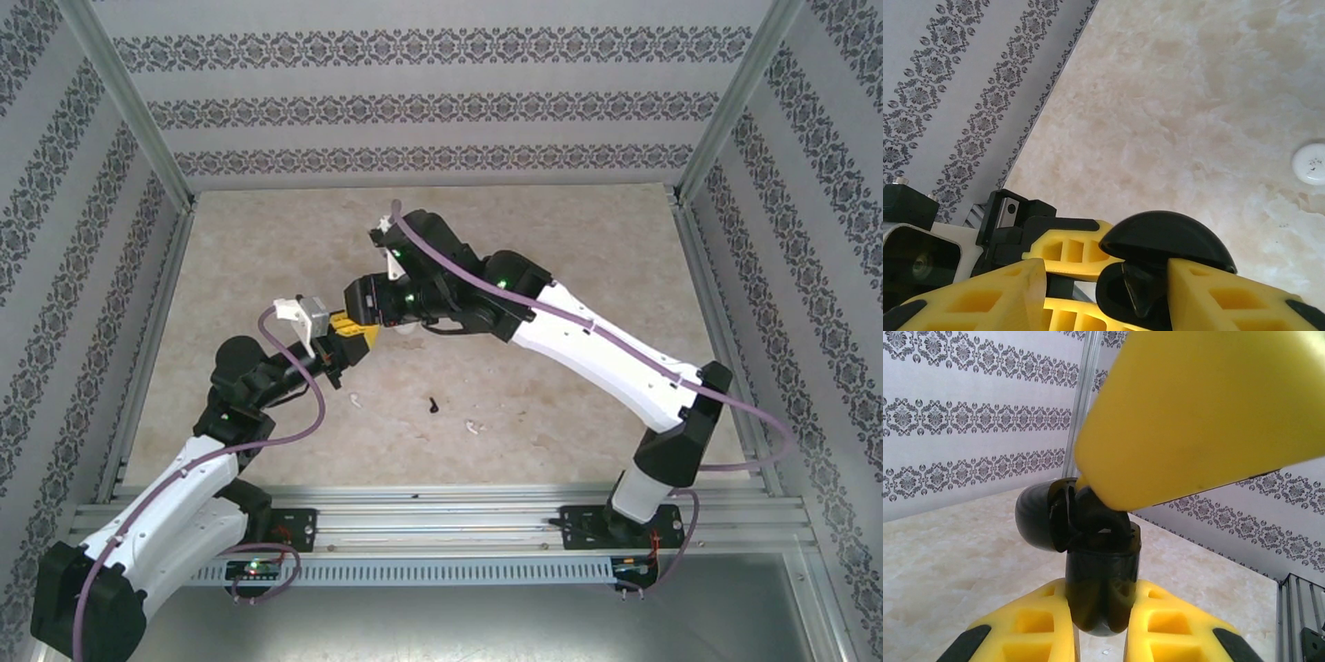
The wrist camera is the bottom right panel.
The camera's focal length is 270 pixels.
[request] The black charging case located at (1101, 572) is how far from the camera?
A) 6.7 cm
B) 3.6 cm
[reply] A)
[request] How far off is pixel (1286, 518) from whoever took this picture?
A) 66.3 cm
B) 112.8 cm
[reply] A)
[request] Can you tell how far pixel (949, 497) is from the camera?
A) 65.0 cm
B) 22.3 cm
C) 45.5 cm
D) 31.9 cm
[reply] A)
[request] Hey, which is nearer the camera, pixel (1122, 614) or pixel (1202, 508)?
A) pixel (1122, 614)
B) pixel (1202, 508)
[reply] A)
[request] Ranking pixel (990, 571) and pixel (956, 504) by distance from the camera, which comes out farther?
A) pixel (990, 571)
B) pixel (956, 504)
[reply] B)
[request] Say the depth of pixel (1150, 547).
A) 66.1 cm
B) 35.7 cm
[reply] A)
